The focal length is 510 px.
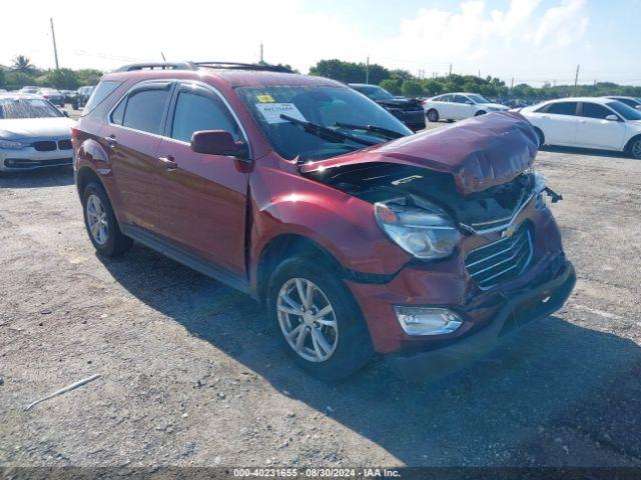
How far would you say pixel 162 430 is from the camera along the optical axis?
2816 millimetres

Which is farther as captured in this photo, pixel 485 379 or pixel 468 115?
pixel 468 115

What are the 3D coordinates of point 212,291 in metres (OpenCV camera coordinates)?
(-0.99, 0.47, 4.65)

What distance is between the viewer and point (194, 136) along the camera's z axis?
10.9 feet

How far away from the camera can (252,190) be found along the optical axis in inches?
135

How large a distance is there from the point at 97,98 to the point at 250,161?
2805 millimetres

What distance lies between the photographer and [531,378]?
3256mm

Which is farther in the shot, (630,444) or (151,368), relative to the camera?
(151,368)

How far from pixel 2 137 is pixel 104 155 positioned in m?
6.22

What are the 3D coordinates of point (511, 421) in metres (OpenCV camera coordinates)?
(1.08, 1.02, 2.86)

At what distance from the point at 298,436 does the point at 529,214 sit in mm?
2142

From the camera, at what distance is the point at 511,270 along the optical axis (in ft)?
10.4

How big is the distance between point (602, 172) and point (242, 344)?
1018 centimetres

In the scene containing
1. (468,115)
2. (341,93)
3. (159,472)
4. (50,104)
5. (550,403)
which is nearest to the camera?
(159,472)

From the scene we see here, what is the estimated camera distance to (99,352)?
3619mm

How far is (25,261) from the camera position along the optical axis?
5.42 m

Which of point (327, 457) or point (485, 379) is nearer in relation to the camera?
point (327, 457)

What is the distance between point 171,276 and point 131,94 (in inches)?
70.7

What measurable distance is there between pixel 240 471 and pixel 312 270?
3.74 feet

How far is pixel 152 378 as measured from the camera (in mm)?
3299

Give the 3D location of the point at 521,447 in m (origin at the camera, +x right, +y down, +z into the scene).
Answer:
(1.05, 1.09, 2.65)

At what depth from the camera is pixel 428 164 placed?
2.74 metres

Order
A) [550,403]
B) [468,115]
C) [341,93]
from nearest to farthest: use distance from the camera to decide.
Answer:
[550,403], [341,93], [468,115]
